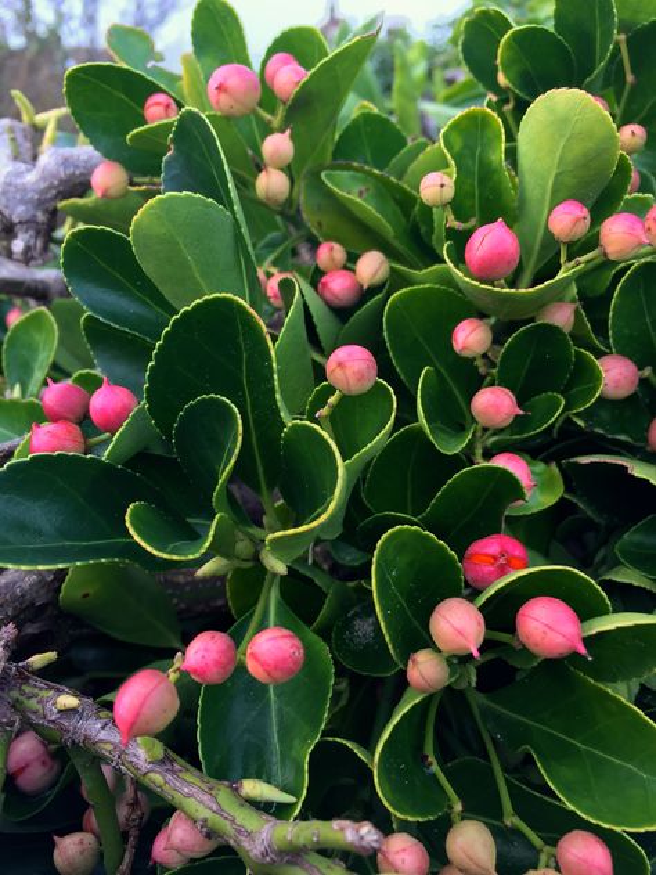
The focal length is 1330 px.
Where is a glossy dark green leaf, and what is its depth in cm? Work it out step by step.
Pixel: (411, 586)
Edges: (400, 665), (420, 529)
Apparent size = √((420 - 400)² + (665 - 529)²) = 137 px
True size ≈ 2.0 cm
Distance = focal length × true size / apparent size = 1330 × 2.0 / 137 = 19.4 cm
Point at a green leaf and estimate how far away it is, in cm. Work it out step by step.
Pixel: (267, 716)
Edges: (248, 774), (295, 616)
Apparent size = √((295 - 248)² + (774 - 616)²) = 165 px
True size ≈ 2.4 cm
Distance = focal length × true size / apparent size = 1330 × 2.4 / 165 = 19.3 cm
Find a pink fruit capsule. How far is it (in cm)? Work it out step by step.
Pixel: (144, 705)
Edges: (121, 742), (165, 674)
Apparent size = √((165 - 121)² + (742 - 674)²) = 81 px
True size ≈ 1.1 cm
Distance = focal length × true size / apparent size = 1330 × 1.1 / 81 = 18.1 cm
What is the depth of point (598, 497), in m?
0.225
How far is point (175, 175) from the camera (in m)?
0.213
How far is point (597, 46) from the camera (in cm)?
24.4
